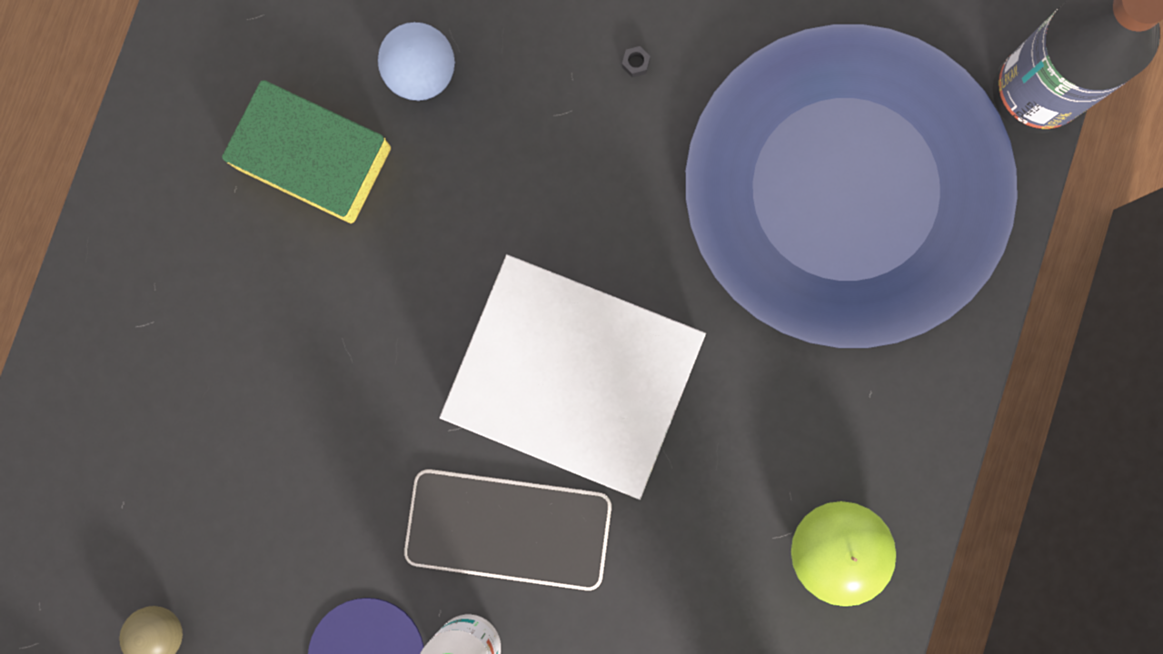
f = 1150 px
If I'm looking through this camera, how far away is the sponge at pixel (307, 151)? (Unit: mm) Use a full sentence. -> The sponge at pixel (307, 151) is at a depth of 856 mm.
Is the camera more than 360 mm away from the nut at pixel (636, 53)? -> Yep.
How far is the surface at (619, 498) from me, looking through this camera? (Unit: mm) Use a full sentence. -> The surface at (619, 498) has a depth from the camera of 855 mm.
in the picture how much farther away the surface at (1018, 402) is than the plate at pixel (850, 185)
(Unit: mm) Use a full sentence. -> The surface at (1018, 402) is farther from the camera than the plate at pixel (850, 185) by 763 mm.
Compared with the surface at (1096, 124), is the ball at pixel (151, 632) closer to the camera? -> Yep.
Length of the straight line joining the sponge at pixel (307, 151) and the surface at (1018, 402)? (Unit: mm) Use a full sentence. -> Measured in 3D, the distance from the sponge at pixel (307, 151) to the surface at (1018, 402) is 1156 mm.
